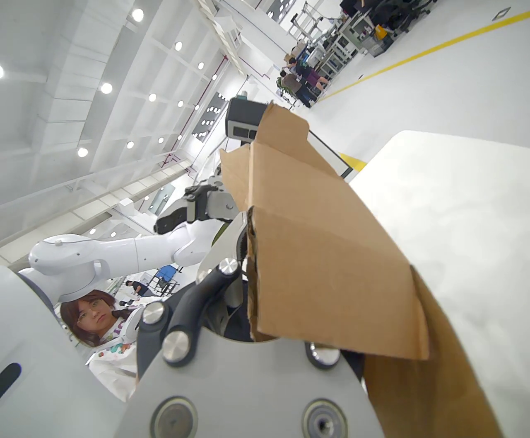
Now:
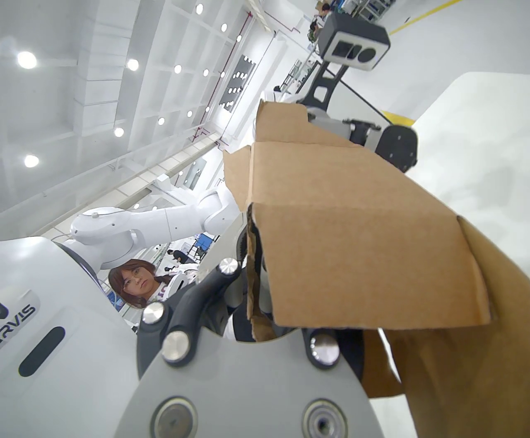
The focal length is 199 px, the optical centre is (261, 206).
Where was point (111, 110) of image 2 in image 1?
[76, 130]
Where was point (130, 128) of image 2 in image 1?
[95, 149]
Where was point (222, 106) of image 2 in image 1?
[194, 136]
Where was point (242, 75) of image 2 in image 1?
[216, 110]
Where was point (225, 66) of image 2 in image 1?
[200, 100]
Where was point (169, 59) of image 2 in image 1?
[145, 87]
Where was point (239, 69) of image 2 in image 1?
[213, 104]
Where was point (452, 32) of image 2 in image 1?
[398, 90]
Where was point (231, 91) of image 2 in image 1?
[204, 122]
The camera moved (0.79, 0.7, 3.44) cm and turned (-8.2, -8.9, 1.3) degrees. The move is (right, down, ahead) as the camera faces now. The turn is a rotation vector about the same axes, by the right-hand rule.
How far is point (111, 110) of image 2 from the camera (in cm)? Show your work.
In image 1: (76, 130)
Lens distortion: too large to triangulate
Estimated depth ~ 413.5 cm
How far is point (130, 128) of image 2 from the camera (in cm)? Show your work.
In image 1: (95, 149)
Lens distortion: too large to triangulate
Estimated depth ~ 468.8 cm
